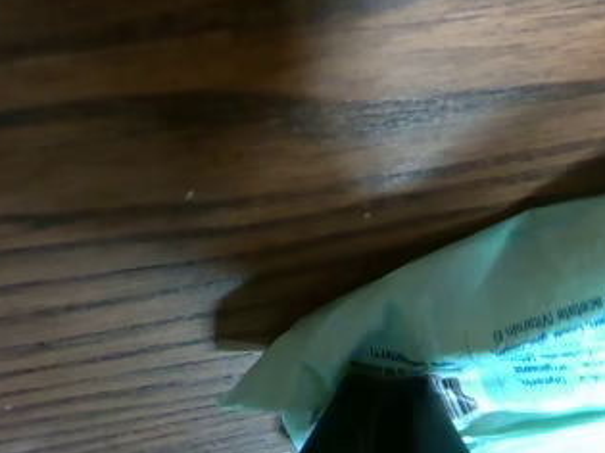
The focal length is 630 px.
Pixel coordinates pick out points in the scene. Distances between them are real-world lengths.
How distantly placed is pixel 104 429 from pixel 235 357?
26 millimetres

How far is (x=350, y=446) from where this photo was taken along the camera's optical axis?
2.82 inches

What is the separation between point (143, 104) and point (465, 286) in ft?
0.151

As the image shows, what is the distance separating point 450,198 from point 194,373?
0.160 ft

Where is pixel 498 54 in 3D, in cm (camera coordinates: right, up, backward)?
(2.3, 2.1, -7.1)

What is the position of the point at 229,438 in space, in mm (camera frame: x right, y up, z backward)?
(-12, -37, -115)

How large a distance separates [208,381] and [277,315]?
0.017 metres

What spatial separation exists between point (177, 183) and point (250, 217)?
0.010 m

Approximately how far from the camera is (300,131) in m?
0.076

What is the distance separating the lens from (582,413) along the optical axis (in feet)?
0.294

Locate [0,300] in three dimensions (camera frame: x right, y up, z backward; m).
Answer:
(-0.039, -0.010, -0.089)

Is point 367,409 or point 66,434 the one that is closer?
point 367,409

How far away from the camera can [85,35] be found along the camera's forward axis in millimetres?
67

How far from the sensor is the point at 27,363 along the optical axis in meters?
0.097

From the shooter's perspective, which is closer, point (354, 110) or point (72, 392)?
point (354, 110)

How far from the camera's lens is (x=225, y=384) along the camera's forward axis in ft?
0.344

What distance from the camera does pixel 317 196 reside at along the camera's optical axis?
82mm

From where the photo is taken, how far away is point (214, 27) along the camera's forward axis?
67 millimetres

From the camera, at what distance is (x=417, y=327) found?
3.27 inches

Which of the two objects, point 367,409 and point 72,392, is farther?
point 72,392
